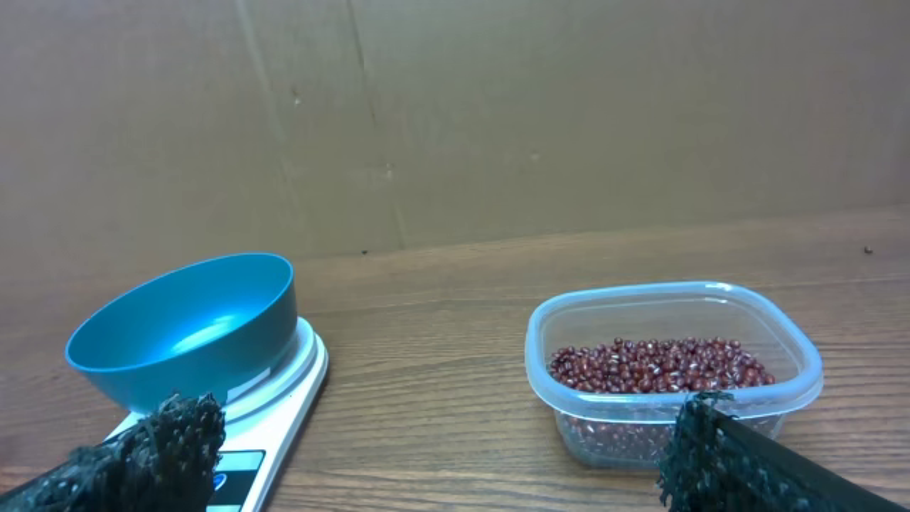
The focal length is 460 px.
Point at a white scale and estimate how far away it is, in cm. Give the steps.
Pixel: (270, 403)
Edge pixels: (228, 402), (294, 435)
Apparent span = sqrt((294 - 228)^2 + (435 - 402)^2) = 74 px
Actual span: about 5.7 cm
Distance from the camera = focal length * actual span / apparent span = 460 * 5.7 / 74 = 35.4 cm
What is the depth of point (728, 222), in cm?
56.7
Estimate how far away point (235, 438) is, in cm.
33.4
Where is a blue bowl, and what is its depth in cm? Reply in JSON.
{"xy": [194, 332], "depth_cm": 42.9}
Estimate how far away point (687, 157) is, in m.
0.550
